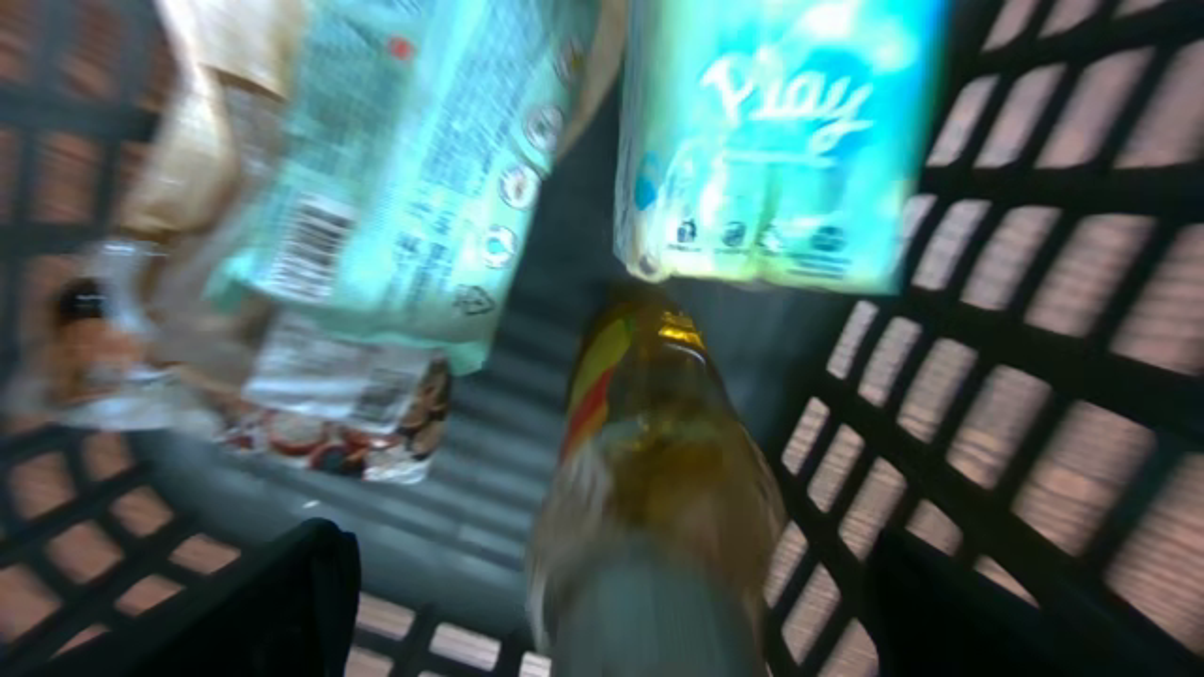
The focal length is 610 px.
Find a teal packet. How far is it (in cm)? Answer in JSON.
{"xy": [382, 228], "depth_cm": 16.6}
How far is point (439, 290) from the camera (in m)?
0.179
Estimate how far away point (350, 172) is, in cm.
15.8
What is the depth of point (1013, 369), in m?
0.134
